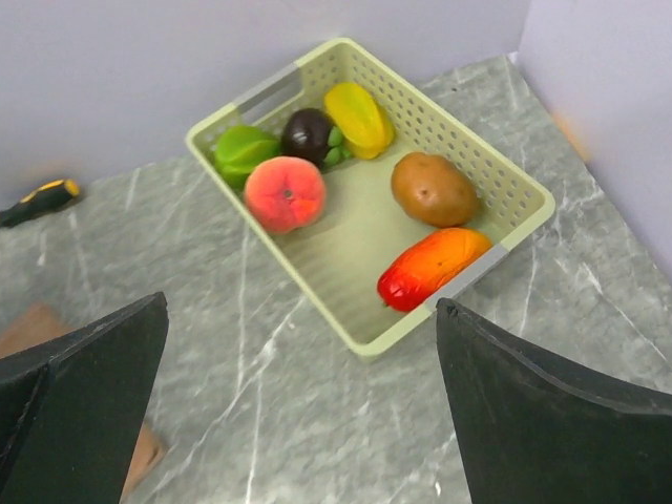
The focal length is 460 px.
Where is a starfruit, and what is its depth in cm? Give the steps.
Position in the image: (358, 116)
Edges: (339, 83), (379, 153)
Size in pixels = √((379 − 339)² + (153 − 83)²) = 81 px
Actual size ≈ 9.1 cm
Depth = focal length × actual size / size in pixels = 460 × 9.1 / 81 = 51.7 cm
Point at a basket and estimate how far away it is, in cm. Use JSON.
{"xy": [336, 252], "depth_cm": 46.7}
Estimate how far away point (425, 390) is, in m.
0.40
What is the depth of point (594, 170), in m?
0.48
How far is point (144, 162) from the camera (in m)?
0.56
